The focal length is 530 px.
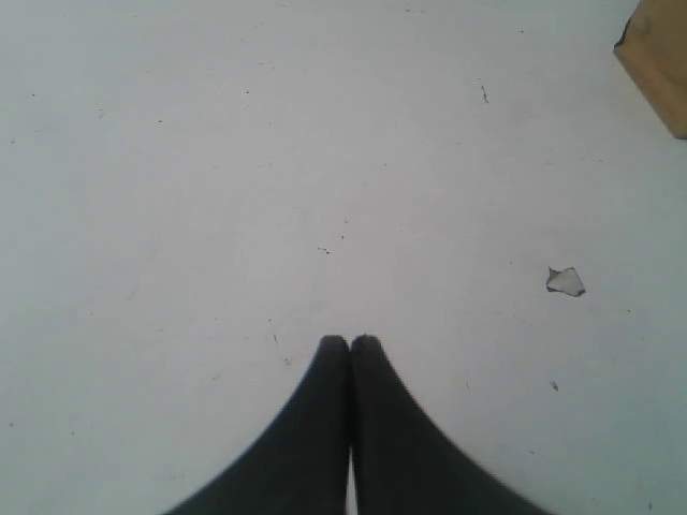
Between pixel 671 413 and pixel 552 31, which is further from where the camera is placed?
pixel 552 31

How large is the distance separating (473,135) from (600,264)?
14.3cm

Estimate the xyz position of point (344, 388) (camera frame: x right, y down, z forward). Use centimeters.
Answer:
(0.0, 2.7, 9.2)

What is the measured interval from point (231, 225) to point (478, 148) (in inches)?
7.39

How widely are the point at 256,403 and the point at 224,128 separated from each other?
248 mm

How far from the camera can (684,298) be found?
0.285 m

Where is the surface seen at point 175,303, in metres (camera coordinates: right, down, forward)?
(-0.093, 0.039, 0.295)

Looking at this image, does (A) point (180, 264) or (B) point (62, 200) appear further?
(B) point (62, 200)

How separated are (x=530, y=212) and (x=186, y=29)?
1.352 feet

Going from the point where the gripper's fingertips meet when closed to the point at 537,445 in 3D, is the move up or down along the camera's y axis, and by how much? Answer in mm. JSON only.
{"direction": "down", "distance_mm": 59}

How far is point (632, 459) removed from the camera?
0.223 metres

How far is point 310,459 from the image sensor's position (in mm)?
71

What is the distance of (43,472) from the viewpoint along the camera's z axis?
22.8 cm

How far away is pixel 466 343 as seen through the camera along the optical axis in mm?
268

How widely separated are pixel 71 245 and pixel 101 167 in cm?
8.2

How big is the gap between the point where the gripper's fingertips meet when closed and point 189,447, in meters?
0.147

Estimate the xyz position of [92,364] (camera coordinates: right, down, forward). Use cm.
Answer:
(-12.5, 6.6, 26.8)

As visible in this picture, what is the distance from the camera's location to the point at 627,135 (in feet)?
1.289

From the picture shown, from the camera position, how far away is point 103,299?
0.983 ft

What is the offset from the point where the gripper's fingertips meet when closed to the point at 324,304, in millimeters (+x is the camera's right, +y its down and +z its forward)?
(-11, 7, 170)

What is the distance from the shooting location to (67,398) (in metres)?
0.254

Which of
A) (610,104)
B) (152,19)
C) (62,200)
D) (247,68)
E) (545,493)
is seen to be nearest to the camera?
(545,493)

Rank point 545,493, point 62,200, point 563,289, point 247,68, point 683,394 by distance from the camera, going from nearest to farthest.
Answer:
point 545,493
point 683,394
point 563,289
point 62,200
point 247,68

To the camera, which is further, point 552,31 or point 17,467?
point 552,31

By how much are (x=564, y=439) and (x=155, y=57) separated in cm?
47.5

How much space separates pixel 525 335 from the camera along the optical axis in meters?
0.271

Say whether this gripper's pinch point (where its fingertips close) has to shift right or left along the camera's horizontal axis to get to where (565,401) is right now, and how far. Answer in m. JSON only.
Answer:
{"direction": "right", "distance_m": 0.101}
